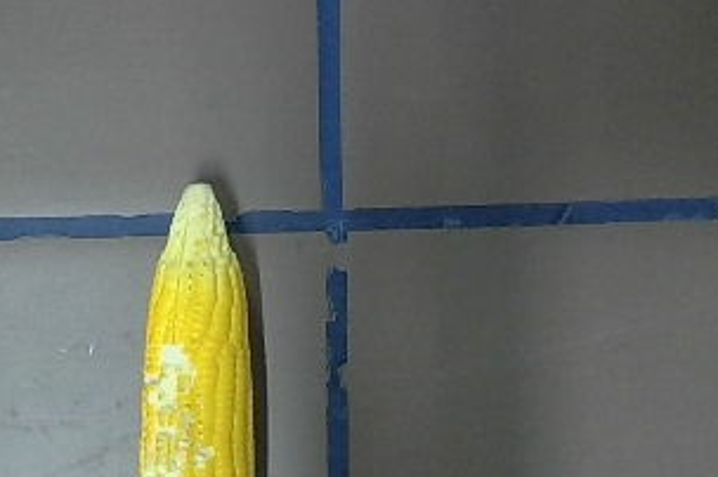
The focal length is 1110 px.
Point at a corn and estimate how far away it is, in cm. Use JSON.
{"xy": [194, 395], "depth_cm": 46.3}
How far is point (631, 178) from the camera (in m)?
0.490
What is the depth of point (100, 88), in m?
0.485
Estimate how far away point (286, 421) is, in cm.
51.6
